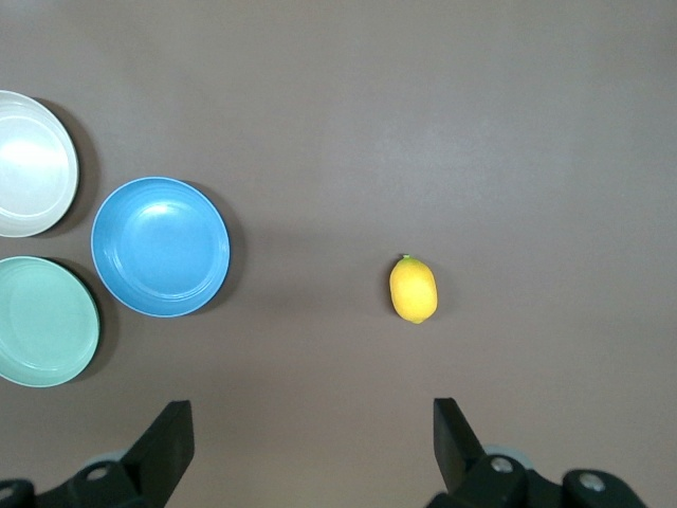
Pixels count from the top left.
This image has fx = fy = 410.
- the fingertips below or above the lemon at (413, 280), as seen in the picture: Below.
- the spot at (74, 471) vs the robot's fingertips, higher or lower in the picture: Lower.
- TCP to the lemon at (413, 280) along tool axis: 37.1 cm.
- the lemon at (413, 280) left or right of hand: Right.
